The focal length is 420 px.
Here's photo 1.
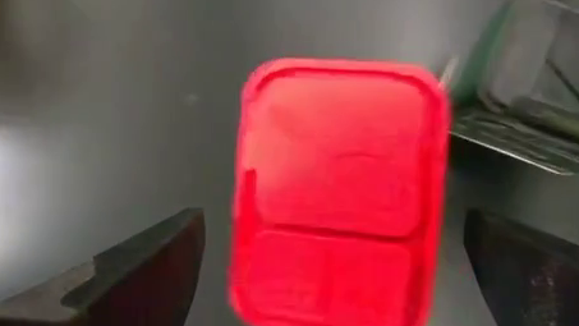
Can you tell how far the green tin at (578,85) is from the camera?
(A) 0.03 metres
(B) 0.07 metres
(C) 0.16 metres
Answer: (C)
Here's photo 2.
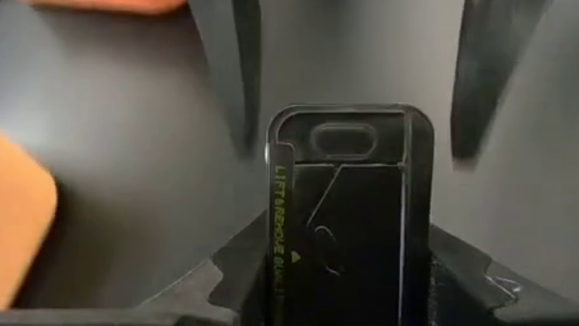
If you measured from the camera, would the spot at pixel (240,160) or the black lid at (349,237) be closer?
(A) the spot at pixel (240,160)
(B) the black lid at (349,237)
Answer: (B)
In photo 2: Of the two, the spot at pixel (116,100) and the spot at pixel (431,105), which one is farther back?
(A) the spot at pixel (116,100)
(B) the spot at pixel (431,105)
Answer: (A)
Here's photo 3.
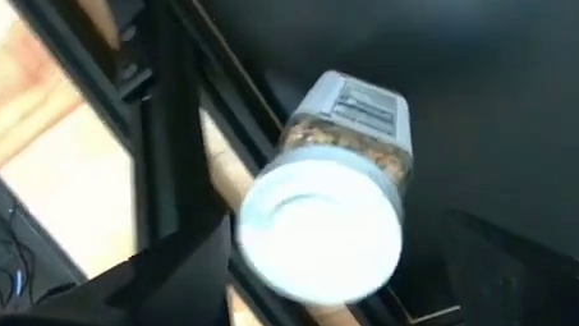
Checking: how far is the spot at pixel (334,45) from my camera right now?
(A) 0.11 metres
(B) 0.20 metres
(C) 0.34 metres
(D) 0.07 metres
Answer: (B)
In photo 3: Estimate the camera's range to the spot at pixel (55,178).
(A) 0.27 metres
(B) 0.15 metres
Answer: (A)
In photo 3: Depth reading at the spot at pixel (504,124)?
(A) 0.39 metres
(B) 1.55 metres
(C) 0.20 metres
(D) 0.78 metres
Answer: (C)
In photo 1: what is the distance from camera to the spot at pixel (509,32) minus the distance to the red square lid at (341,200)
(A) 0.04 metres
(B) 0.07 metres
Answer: (B)
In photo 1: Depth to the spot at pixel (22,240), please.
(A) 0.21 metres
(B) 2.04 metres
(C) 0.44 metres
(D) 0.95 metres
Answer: (A)
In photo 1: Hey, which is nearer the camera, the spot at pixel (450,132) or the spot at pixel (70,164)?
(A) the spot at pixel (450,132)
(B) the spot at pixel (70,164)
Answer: (A)
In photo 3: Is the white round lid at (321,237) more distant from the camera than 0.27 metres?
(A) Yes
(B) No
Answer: (B)
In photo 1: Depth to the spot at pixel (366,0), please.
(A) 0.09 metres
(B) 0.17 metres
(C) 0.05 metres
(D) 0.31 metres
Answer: (B)
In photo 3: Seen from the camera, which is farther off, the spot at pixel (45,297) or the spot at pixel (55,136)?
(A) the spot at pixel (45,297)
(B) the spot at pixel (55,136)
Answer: (A)
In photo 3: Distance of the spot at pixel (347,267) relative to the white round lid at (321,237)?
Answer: 0.01 metres
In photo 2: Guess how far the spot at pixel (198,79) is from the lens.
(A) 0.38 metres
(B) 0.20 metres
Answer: (A)
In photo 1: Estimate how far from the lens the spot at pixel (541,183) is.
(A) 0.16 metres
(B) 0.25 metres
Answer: (A)
